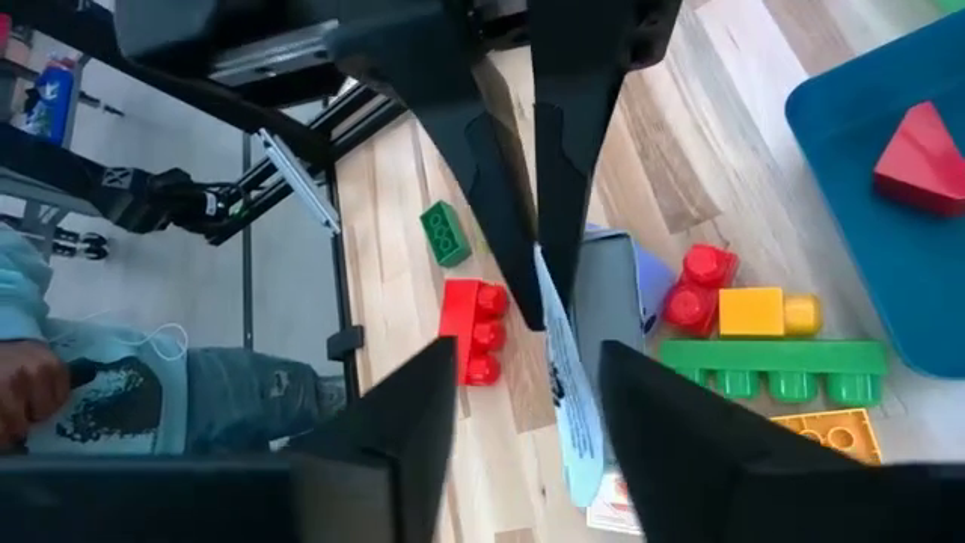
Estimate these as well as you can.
**Is the straight-line separation between the large blue plastic tray at (849,104) and the gripper's fingertips more than 7 inches?**
yep

**If the white card at (578,412) moves to the left, does it get farther from the gripper?**
nope

**In which vertical direction within the image would the gripper move away from the white card at (578,412)?**
up

**Thinking about the white card at (578,412), would the large blue plastic tray at (849,104) need to go farther away from the camera or closer to the camera to end up in the same spot?**
closer

